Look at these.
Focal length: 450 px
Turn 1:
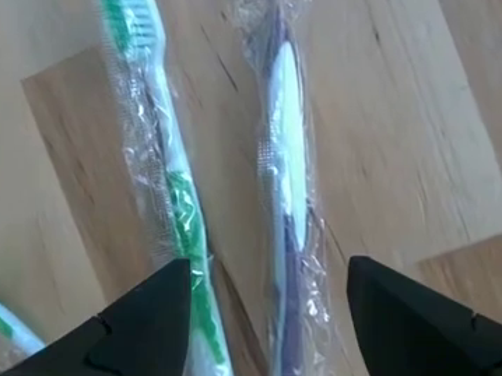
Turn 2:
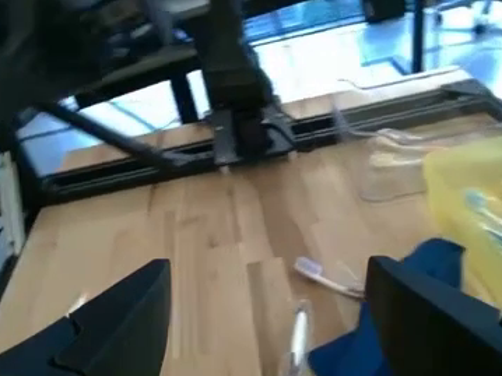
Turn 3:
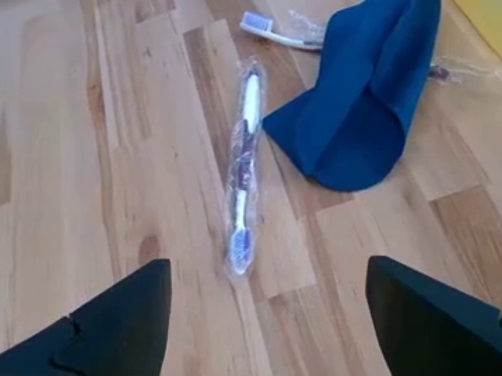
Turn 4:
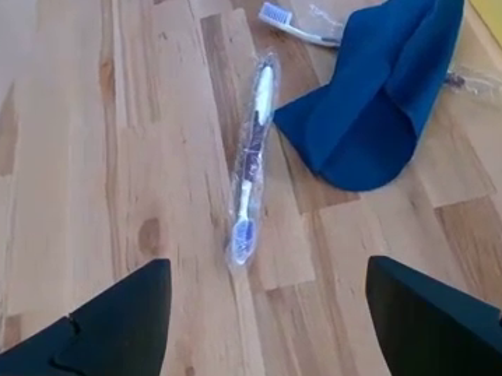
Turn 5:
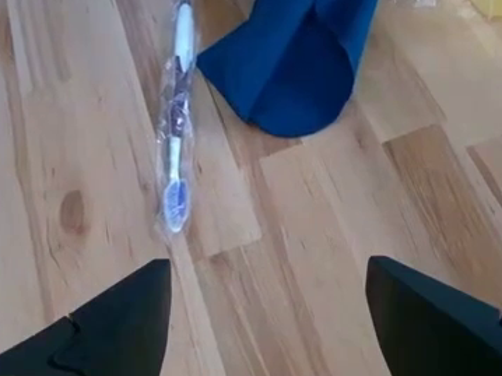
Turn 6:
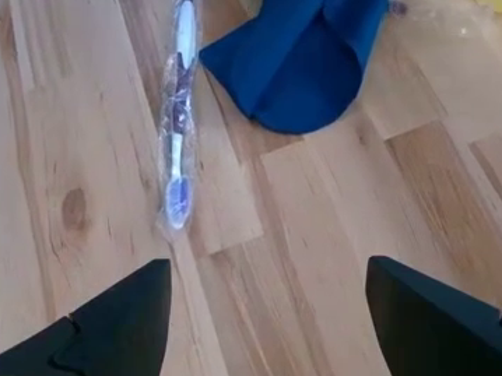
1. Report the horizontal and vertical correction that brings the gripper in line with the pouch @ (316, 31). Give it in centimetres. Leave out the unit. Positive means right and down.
(+4.3, -5.3)
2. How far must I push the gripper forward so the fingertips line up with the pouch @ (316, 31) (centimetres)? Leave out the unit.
22.1
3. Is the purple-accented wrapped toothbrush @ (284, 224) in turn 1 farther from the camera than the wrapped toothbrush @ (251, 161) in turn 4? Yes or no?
no
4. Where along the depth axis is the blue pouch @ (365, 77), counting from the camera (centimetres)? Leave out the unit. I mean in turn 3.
33.5
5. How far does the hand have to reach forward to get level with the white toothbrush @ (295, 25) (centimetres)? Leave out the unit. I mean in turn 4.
34.6
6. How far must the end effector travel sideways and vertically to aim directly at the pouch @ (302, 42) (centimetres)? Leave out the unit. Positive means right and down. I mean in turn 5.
(+3.4, -4.6)
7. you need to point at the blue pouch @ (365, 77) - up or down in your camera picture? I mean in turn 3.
up
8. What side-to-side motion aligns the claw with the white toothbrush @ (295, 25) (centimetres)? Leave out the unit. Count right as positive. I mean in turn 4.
+4.5
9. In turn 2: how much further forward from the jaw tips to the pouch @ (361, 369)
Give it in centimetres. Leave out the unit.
21.1
